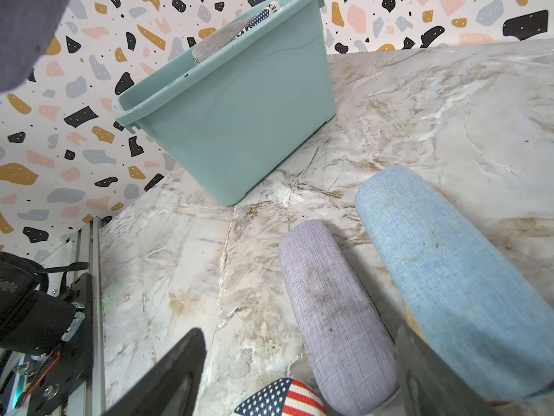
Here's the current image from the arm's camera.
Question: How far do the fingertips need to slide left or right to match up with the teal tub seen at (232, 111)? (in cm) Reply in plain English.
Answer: 9.0 cm to the left.

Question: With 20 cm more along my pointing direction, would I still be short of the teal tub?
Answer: yes

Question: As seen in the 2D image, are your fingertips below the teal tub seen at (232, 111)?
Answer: Yes.

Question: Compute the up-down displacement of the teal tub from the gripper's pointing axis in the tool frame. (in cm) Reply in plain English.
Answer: The teal tub is 5.5 cm up.

